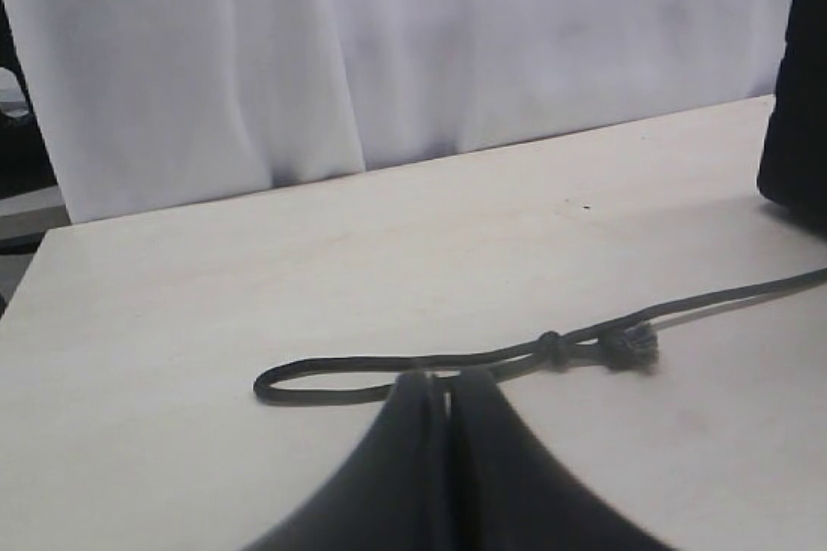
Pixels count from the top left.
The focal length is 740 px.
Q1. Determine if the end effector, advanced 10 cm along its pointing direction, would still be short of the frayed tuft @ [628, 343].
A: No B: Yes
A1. B

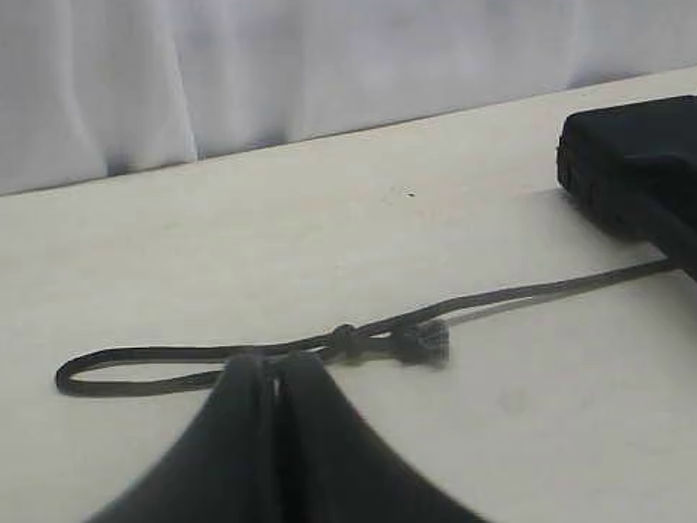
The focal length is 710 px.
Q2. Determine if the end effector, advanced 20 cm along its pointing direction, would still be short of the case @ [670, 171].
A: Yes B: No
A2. A

